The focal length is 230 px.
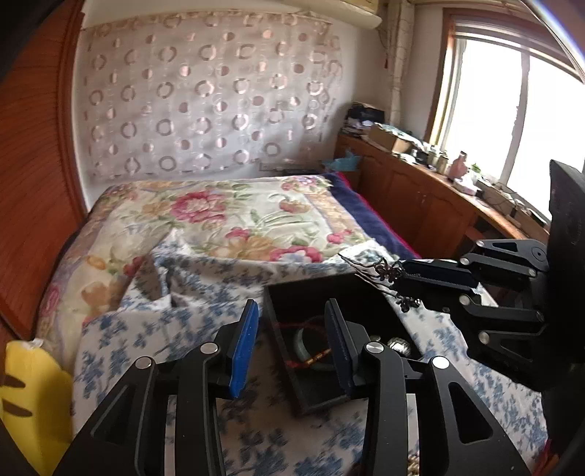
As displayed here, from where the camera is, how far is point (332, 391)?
0.188 metres

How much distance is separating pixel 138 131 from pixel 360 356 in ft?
6.718

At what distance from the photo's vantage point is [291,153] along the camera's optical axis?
1965 mm

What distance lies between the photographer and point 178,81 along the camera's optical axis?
121.7 cm

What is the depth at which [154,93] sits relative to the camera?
119.6 cm

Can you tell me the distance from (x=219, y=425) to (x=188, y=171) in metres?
1.981

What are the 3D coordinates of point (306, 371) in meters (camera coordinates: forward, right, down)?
(0.204, 0.014, 0.124)

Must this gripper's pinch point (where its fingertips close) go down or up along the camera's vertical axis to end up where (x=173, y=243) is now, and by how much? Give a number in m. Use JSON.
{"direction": "up", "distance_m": 0.054}

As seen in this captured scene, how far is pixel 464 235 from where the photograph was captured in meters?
1.051

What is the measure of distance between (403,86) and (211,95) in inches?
67.40

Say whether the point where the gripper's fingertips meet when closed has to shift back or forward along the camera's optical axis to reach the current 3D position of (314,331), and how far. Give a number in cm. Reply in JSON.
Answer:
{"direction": "forward", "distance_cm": 11.3}

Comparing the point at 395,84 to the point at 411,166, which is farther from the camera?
the point at 395,84

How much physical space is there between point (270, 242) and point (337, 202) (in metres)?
0.544

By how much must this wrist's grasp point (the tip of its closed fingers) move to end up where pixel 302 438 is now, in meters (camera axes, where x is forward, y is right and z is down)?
(0.021, 0.010, 0.139)

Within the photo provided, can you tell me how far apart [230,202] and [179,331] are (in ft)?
2.943

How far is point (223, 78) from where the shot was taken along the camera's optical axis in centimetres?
134.8

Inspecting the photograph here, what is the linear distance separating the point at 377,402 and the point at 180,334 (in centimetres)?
23.3

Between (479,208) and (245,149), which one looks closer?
(479,208)

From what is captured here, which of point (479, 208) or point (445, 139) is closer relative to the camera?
point (479, 208)

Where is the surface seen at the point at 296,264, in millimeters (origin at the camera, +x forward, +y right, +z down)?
(531, 10, 37)

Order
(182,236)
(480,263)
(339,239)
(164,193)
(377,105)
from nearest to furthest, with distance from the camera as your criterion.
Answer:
(480,263) < (182,236) < (339,239) < (164,193) < (377,105)

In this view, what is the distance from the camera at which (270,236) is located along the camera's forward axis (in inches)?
33.70

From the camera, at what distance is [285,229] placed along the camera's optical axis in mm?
917

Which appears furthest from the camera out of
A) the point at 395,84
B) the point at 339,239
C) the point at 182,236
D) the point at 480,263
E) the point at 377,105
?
the point at 377,105

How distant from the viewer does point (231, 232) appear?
845mm

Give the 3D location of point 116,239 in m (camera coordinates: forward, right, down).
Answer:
(0.671, -0.679, -0.036)

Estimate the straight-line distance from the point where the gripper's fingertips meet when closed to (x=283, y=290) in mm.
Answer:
100
